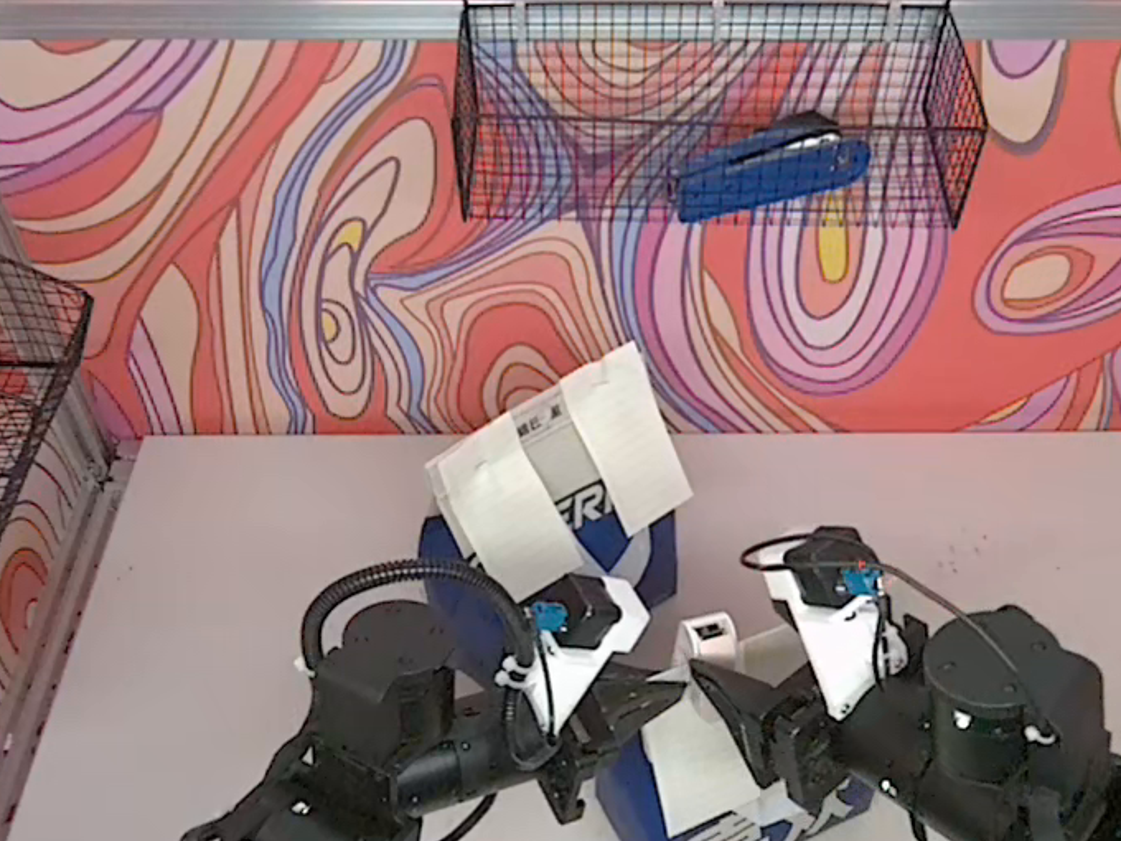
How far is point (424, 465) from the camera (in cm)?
86.0
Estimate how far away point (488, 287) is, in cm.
112.1
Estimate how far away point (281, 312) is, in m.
1.146
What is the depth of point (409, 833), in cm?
61.3
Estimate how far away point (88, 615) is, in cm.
110.6
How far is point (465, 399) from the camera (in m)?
1.215
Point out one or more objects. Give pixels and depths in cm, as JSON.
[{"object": "blue stapler in basket", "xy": [778, 173], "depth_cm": 92.4}]
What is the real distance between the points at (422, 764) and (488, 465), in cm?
30.7
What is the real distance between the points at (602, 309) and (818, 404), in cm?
25.7
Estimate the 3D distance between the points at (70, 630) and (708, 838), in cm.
63.2
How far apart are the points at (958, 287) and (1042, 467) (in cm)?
22.8
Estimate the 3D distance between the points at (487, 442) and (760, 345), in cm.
40.1
